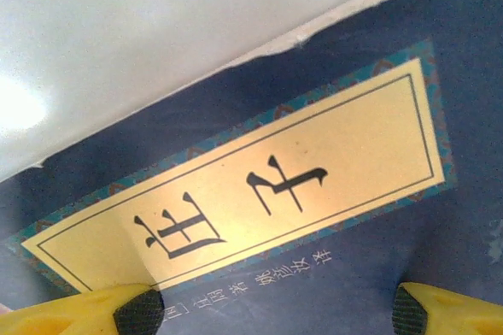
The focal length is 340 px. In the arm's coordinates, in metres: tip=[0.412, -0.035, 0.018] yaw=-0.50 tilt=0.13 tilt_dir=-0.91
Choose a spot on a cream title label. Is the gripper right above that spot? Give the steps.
Cream title label: pixel (384, 138)
Where the gripper would land: (270, 297)
Error right in the image ≈ 0.024 m
Error up in the image ≈ 0.047 m
Image right, in the arm's axes = (cos(yaw), sin(yaw)) = (cos(-0.50), sin(-0.50)) = (0.878, -0.479)
Image up, in the arm's axes = (-sin(yaw), cos(yaw)) = (0.479, 0.878)
Move = error right × image right + error up × image up = 0.024 × (0.878, -0.479) + 0.047 × (0.479, 0.878) = (0.044, 0.030) m
New position = tip + move = (0.412, -0.035) + (0.044, 0.030) = (0.456, -0.005) m
Length of the move = √(0.044² + 0.030²) = 0.053 m
Lined up (within 0.02 m)? 0.053 ≥ 0.02, so no
